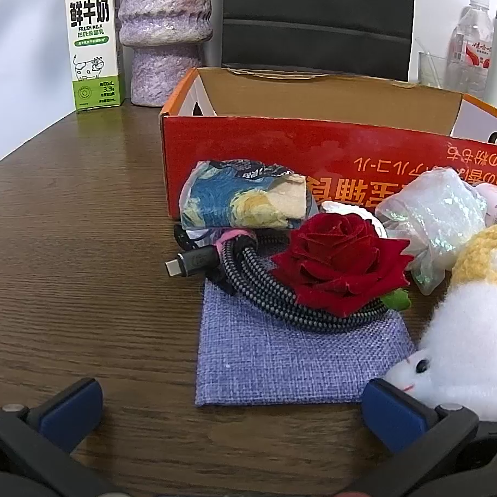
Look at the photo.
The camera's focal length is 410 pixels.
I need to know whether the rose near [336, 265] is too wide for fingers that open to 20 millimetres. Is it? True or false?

true

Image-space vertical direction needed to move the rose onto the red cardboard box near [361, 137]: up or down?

up

